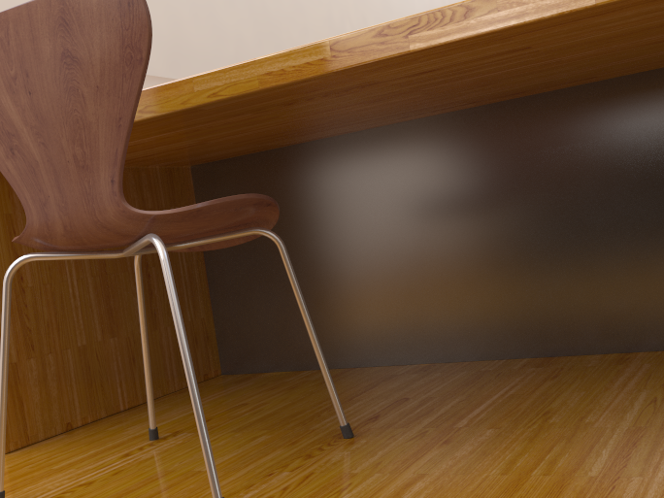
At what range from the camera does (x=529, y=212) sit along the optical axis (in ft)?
6.07

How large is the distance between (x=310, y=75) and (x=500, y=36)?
0.27m

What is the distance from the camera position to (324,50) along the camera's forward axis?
4.06 feet

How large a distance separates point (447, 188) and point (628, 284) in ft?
1.43

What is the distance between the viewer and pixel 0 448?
1.25 meters

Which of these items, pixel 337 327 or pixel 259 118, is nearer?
pixel 259 118

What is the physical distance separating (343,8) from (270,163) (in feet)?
10.4

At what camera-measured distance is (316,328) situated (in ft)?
6.95

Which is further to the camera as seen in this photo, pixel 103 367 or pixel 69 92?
pixel 103 367

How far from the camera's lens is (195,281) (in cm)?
221

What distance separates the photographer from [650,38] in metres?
1.35

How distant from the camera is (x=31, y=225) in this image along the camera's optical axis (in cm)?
123

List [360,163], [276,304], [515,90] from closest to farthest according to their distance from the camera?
1. [515,90]
2. [360,163]
3. [276,304]

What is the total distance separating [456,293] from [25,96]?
109 centimetres

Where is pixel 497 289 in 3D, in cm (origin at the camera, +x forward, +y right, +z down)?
(190, 36, 9)

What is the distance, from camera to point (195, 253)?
7.31 feet

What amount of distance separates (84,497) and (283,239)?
1.01 m

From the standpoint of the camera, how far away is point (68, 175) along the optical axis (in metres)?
1.17

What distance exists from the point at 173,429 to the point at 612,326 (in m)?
0.92

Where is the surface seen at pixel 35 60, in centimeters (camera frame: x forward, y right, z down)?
(114, -39, -25)

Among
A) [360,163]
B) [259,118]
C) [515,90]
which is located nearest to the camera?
[259,118]

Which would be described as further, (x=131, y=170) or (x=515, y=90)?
(x=131, y=170)

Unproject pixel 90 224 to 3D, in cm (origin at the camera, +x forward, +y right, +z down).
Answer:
(118, -33, -3)
